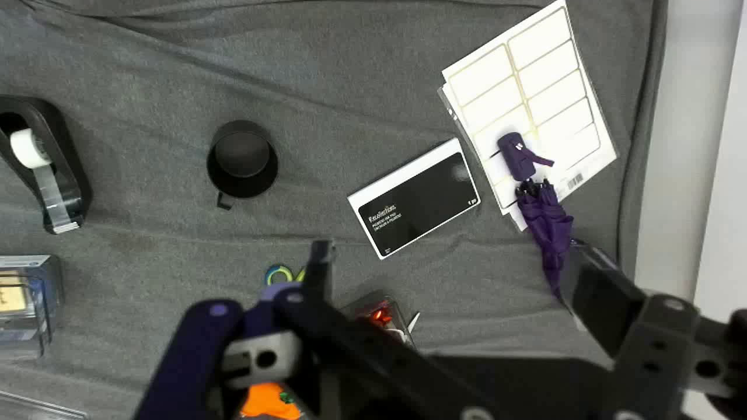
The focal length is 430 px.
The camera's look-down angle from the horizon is 64°.
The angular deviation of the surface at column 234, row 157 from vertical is 87°.
